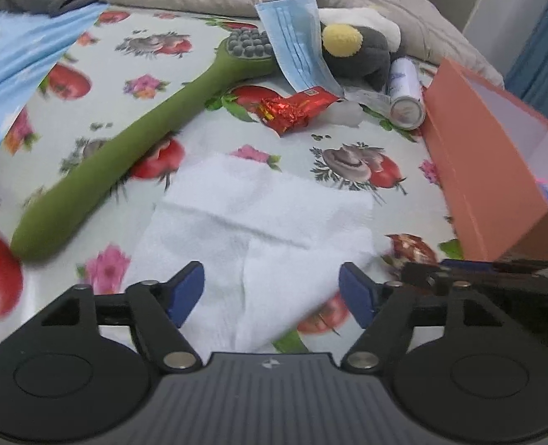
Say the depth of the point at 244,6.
53.1 cm.
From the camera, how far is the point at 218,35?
46.2 cm.
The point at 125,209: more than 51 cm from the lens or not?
No.
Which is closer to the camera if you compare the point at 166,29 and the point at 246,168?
The point at 246,168.
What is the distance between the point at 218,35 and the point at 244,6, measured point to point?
14.8 cm.
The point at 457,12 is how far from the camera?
146.7 cm.
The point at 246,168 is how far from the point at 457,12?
219.7 cm.
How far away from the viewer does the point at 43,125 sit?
23.8 cm.
